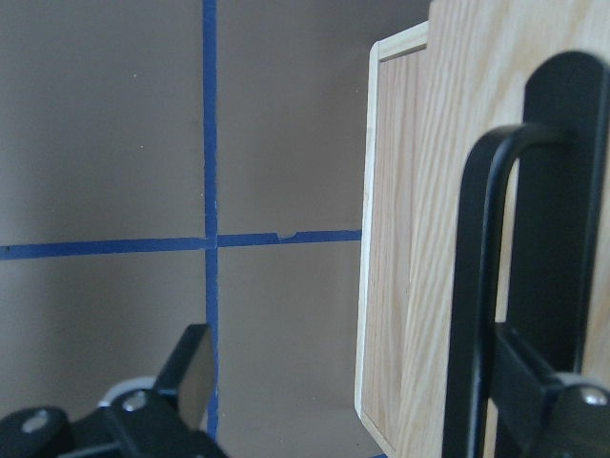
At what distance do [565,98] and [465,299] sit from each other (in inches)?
2.80

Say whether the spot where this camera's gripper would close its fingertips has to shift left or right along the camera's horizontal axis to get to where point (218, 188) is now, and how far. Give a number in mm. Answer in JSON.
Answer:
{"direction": "left", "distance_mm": 84}

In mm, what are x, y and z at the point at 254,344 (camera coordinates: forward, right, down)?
(378, -49, 99)

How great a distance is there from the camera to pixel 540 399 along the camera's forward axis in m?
0.106

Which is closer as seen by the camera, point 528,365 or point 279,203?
point 528,365

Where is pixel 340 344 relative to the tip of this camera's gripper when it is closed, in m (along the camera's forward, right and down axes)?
(0.246, 0.014, 0.068)

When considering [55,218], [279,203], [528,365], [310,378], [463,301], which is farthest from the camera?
[310,378]

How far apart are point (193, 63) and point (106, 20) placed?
0.199 ft

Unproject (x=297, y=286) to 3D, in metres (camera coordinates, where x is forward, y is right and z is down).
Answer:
(0.380, -0.013, 0.050)

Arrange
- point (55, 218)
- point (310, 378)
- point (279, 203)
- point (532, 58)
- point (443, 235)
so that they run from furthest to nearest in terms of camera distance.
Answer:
point (310, 378), point (279, 203), point (55, 218), point (443, 235), point (532, 58)

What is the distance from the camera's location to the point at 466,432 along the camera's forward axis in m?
0.137

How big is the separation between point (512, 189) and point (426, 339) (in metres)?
0.091

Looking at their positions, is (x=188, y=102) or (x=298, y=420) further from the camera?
(x=298, y=420)

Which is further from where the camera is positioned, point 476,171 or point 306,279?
point 306,279

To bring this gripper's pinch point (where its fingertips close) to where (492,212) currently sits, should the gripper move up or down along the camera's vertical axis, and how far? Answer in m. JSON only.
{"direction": "up", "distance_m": 0.043}

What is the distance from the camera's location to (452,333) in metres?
0.143

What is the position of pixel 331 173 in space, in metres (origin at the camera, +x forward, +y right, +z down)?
(0.369, 0.015, -0.045)

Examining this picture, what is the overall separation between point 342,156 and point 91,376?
0.857ft

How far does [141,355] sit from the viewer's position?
349 mm

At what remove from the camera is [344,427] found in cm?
42.5

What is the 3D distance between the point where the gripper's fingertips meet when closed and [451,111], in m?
0.112

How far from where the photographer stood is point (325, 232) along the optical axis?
14.89 inches

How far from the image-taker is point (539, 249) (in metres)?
0.149

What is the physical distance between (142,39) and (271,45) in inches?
3.56

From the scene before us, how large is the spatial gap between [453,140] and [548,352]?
0.319 ft

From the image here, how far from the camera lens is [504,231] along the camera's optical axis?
0.544ft

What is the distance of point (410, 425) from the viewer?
0.237m
